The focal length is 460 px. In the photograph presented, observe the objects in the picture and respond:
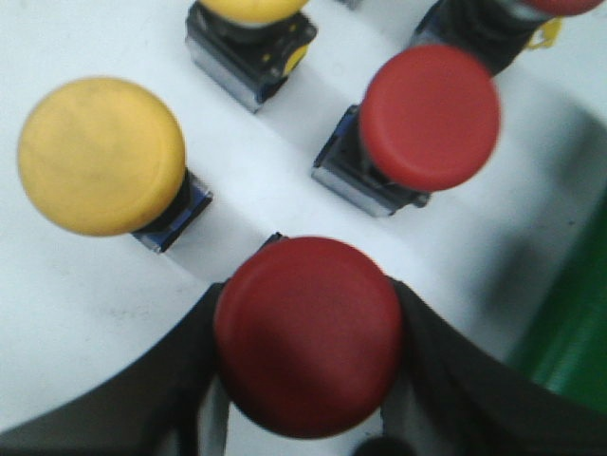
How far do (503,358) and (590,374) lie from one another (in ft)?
0.233

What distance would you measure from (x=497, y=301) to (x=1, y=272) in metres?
0.196

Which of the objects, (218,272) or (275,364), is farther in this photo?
(218,272)

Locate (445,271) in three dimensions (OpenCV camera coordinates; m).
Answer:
(0.059, 0.027, 0.196)

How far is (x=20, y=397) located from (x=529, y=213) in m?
0.215

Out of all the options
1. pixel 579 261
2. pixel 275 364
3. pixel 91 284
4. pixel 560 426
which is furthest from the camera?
pixel 91 284

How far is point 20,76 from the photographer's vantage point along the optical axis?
18.2 cm

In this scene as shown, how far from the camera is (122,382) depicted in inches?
2.94

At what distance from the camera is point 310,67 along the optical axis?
196mm

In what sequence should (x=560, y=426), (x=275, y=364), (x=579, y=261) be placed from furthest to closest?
(x=579, y=261), (x=275, y=364), (x=560, y=426)

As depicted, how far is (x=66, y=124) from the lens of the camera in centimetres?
11.0

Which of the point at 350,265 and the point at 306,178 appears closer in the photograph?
the point at 350,265

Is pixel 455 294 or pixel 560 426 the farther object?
pixel 455 294

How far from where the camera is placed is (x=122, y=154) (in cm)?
11.1

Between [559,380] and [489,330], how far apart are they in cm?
7.1

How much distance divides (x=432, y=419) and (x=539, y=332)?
0.070m

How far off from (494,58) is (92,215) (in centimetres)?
14.5

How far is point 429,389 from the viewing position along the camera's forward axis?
0.272 feet

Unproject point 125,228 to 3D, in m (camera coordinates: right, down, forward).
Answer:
(-0.043, 0.005, 0.112)

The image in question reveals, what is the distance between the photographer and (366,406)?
0.308ft

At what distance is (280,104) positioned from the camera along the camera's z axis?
193 millimetres

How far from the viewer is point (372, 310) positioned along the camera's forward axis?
0.324 ft

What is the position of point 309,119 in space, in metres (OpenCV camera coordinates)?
(0.002, -0.037, 0.195)
